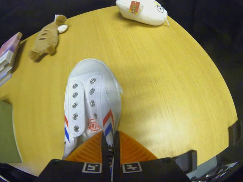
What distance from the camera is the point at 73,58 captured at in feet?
1.086

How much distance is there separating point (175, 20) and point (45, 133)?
107.3 centimetres

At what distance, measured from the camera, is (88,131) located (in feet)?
0.430

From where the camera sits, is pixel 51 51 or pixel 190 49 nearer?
pixel 190 49

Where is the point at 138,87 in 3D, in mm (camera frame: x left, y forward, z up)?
(-39, 262, 8)

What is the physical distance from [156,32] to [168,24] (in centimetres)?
8.5

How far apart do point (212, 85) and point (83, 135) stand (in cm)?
31.1

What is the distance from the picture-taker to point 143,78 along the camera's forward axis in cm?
26.9

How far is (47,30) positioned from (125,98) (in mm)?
436

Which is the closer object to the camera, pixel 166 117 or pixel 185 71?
pixel 166 117

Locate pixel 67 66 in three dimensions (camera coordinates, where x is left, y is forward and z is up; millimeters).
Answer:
(164, 320, 83)

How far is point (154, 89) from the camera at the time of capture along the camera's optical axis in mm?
255

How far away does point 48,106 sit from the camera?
271 millimetres

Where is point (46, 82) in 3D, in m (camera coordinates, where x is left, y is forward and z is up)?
(0.232, 0.308, 0.028)

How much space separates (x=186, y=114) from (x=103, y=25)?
17.67 inches

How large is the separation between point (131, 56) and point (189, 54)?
0.172 metres

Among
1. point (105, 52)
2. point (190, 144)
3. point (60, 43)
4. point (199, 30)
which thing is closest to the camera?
point (190, 144)

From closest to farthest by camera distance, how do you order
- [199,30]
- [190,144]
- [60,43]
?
[190,144], [60,43], [199,30]

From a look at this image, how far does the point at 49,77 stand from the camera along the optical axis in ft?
1.032

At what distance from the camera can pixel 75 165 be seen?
62 millimetres

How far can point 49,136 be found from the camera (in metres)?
0.235

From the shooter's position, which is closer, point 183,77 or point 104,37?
point 183,77

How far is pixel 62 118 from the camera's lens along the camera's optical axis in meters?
0.253
